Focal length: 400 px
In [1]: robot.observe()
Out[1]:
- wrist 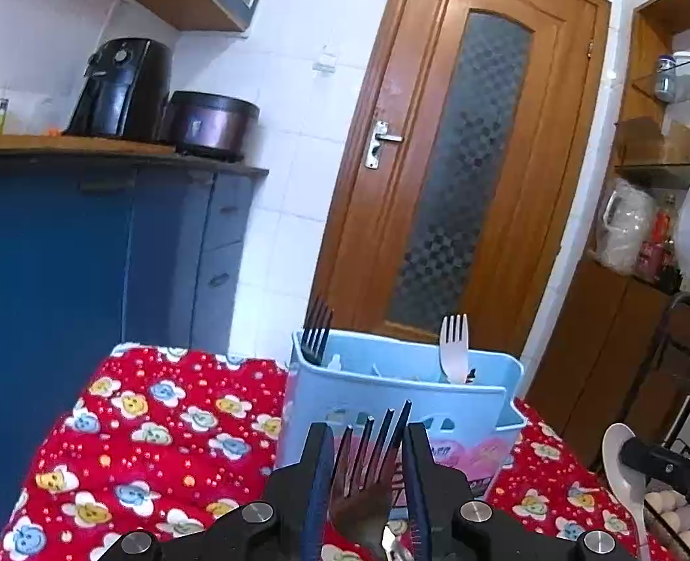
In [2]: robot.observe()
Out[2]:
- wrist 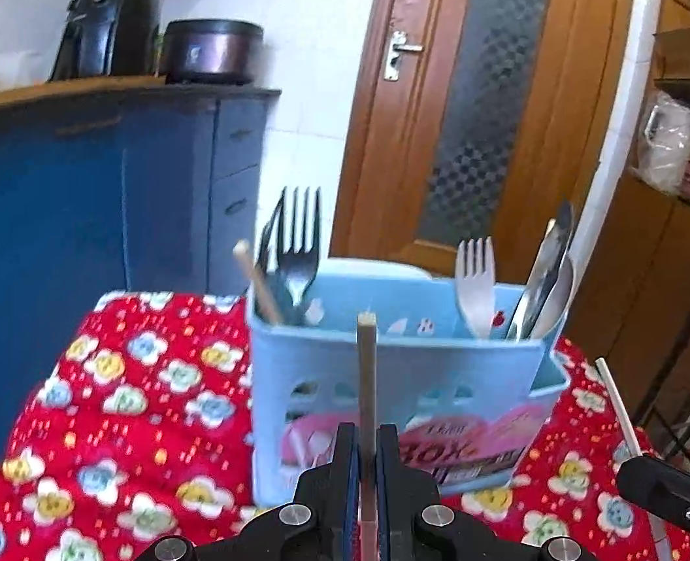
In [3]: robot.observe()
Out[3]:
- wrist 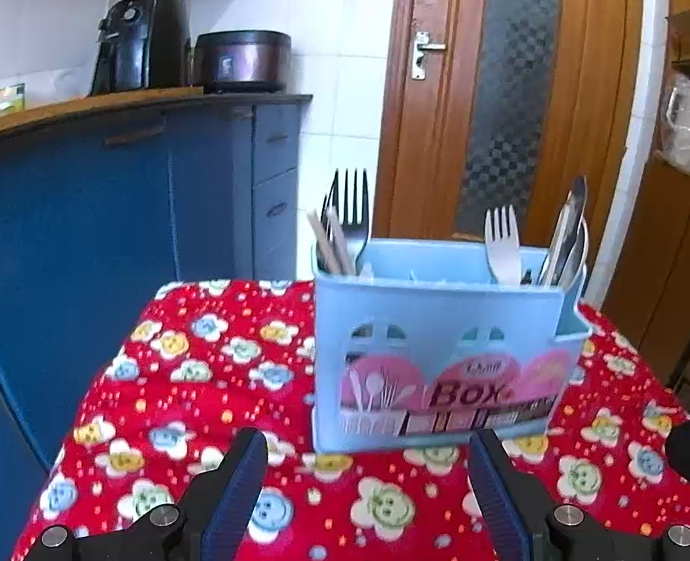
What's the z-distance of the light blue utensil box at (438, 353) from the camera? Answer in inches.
8.9 inches

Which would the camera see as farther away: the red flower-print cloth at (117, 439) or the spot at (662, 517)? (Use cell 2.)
The red flower-print cloth at (117, 439)

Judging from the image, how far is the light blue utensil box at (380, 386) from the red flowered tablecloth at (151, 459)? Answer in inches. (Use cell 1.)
8.3 inches

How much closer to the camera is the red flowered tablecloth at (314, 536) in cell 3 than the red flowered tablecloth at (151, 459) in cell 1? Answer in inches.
3.5 inches

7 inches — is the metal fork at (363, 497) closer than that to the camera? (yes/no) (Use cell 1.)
Yes

